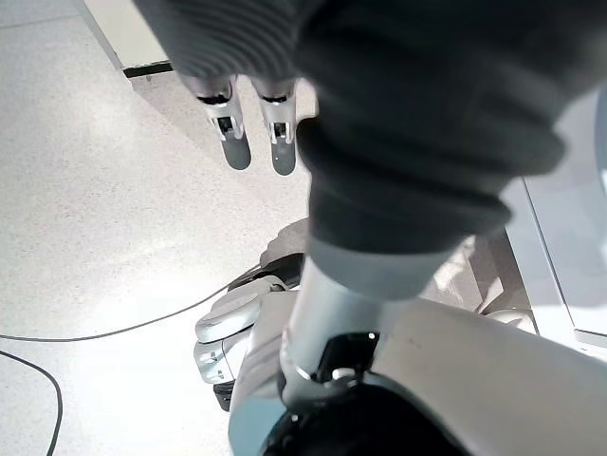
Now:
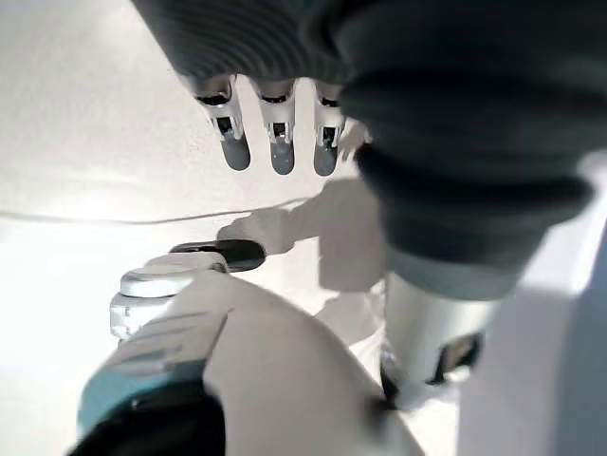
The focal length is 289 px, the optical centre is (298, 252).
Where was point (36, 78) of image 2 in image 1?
[62, 188]
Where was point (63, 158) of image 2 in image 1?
[110, 247]
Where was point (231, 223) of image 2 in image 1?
[270, 245]
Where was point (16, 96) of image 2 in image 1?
[52, 211]
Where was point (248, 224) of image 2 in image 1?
[288, 240]
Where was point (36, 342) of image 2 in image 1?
[150, 419]
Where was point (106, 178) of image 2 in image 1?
[153, 249]
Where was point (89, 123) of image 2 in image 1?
[120, 207]
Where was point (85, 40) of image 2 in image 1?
[89, 138]
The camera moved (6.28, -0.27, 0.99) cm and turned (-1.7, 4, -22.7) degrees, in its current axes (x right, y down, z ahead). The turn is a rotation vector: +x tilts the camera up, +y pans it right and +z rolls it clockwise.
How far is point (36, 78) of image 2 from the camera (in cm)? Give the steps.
In image 1: (62, 188)
Lens distortion: small
Corrected for the turn = (62, 188) rotated by (1.7, -4, 22.7) degrees = (73, 78)
Shift in x = 73 - 36 = 37 px
Pixels from centre = 73 - 298 = -225 px
Depth = (focal length * move right - pixels from centre * move ahead) / shift = (289 * 6.28 - (-225) * 0.99) / 37 = (1814.92 - (-222.75)) / 37 = 2037.67 / 37 = 55.1 cm
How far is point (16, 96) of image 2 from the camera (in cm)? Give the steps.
In image 1: (52, 211)
Lens distortion: small
Corrected for the turn = (52, 211) rotated by (1.7, -4, 22.7) degrees = (53, 97)
Shift in x = 53 - 16 = 37 px
Pixels from centre = 53 - 298 = -245 px
Depth = (focal length * move right - pixels from centre * move ahead) / shift = (289 * 6.28 - (-245) * 0.99) / 37 = (1814.92 - (-242.55)) / 37 = 2057.47 / 37 = 55.6 cm
